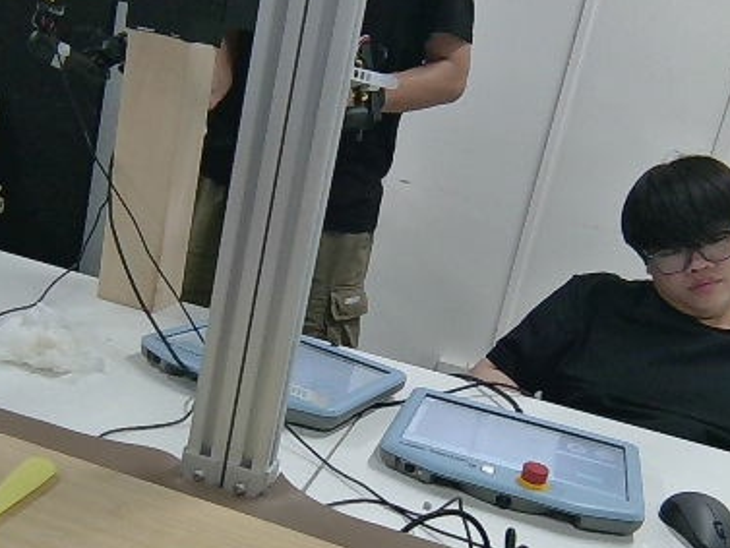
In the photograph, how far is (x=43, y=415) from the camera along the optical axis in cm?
94.9

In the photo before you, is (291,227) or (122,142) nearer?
(291,227)

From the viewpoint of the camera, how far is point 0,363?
3.450 feet

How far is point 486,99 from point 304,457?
1680 mm

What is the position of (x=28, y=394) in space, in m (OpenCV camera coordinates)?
(-0.373, 0.133, 0.993)

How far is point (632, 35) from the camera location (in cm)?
234.7

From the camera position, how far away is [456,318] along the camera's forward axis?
101.51 inches

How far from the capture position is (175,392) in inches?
42.46

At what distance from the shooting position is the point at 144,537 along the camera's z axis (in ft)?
1.798

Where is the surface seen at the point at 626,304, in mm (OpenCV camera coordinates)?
(445, 53, 1515)

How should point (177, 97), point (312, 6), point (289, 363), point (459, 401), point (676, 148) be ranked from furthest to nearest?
point (676, 148) > point (177, 97) > point (459, 401) > point (289, 363) > point (312, 6)

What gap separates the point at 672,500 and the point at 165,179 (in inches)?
31.98

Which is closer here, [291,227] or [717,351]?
[291,227]

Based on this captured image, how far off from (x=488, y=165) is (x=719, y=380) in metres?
1.193

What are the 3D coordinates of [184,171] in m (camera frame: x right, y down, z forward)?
(-0.265, -0.150, 1.342)

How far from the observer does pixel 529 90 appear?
2.430 m

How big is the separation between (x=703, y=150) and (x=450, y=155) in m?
0.667

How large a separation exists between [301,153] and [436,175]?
195.6 centimetres

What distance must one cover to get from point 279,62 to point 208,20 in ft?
2.346

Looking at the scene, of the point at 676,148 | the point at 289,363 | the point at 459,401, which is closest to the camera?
the point at 289,363

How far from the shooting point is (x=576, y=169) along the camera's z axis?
2.435 metres

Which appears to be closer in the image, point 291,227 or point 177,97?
point 291,227

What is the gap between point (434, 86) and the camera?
166.3 cm
